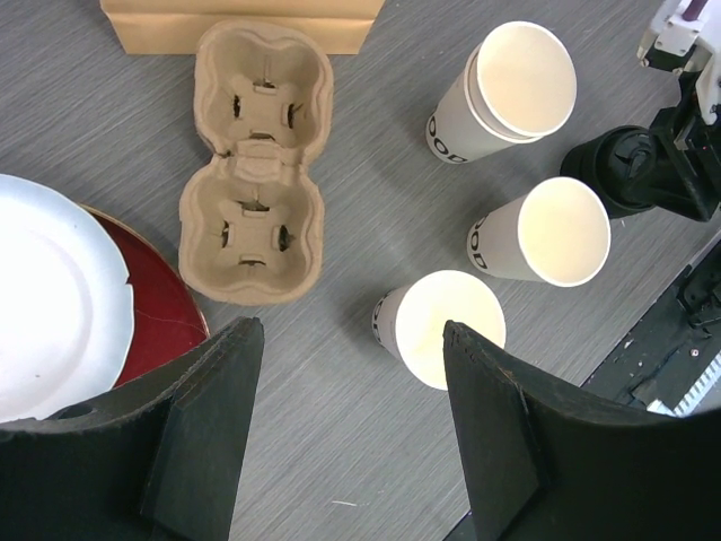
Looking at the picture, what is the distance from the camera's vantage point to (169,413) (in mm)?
76

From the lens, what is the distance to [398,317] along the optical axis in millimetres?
314

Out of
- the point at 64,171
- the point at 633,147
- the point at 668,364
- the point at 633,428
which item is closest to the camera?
the point at 633,428

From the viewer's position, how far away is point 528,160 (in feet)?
1.565

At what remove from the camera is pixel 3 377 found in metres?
0.331

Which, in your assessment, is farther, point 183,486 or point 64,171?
point 64,171

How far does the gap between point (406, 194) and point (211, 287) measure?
0.702ft

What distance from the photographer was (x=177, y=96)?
38.9 cm

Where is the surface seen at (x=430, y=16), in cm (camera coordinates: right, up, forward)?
(7.2, 26.3, 45.6)

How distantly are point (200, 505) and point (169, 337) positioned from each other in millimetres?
308

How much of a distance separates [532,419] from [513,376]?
0.061ft

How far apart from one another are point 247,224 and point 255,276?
0.167 feet

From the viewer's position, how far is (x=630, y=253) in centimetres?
50.5

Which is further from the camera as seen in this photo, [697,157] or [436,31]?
[436,31]

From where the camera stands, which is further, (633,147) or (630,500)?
(633,147)

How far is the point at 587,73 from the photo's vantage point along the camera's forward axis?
0.503 m

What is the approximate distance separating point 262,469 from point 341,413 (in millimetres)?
84

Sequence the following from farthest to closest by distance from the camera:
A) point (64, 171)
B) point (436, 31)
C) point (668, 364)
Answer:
1. point (668, 364)
2. point (436, 31)
3. point (64, 171)

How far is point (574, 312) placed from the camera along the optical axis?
0.482 metres

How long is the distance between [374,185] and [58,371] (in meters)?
0.306

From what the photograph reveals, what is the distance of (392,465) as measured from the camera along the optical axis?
1.381ft

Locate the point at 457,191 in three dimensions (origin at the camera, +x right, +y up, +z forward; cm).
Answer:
(9.9, 8.1, 45.3)

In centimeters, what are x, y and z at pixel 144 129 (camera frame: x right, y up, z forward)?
(-18.6, 12.2, 38.1)
